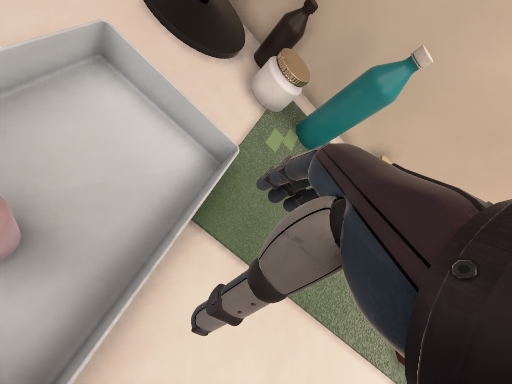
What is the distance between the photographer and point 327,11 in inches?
21.33

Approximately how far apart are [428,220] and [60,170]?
335mm

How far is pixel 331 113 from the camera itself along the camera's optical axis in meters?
0.507

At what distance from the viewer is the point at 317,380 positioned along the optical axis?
37.8 centimetres

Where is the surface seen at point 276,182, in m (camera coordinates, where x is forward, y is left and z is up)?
(0.163, -0.014, 0.006)

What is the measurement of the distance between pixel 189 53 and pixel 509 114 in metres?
0.707

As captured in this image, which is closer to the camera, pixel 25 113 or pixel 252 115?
pixel 25 113

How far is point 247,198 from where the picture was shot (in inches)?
16.31

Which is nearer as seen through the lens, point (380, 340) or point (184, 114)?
point (184, 114)

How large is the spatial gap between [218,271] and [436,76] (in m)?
0.627

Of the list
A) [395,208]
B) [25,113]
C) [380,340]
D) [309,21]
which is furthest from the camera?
[309,21]

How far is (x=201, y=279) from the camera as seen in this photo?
12.76 inches

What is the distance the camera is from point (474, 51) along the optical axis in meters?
0.495

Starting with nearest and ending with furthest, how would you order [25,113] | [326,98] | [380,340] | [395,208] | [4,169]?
[395,208], [4,169], [25,113], [380,340], [326,98]

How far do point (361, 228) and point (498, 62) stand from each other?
69.1 centimetres

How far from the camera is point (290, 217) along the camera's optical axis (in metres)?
0.084

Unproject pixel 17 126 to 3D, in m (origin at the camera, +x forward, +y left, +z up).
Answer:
(0.259, 0.256, 0.070)

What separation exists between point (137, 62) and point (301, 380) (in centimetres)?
51.4

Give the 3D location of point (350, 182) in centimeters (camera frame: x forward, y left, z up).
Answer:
(7.9, -3.1, 0.3)

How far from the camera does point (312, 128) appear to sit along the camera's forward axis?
21.48 inches

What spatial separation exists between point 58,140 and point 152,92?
5.50 inches

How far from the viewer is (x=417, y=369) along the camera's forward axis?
0.142ft

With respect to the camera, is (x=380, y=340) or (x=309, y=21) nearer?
(x=380, y=340)
